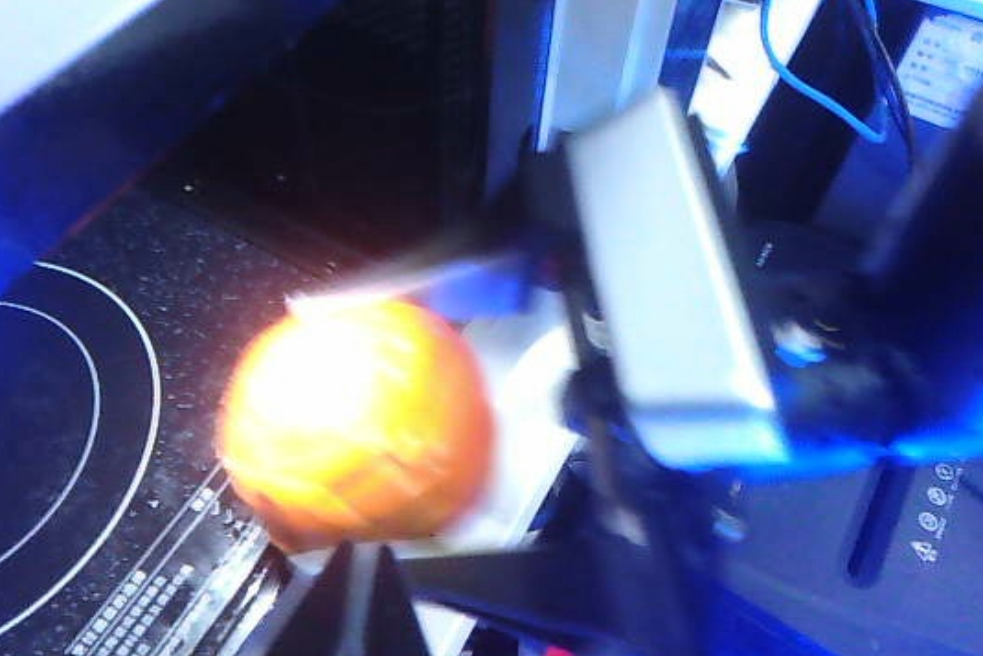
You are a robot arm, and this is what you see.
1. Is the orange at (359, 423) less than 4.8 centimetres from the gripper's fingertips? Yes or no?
no
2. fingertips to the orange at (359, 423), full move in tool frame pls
left 1.2 centimetres, then down 6.0 centimetres, then forward 8.7 centimetres
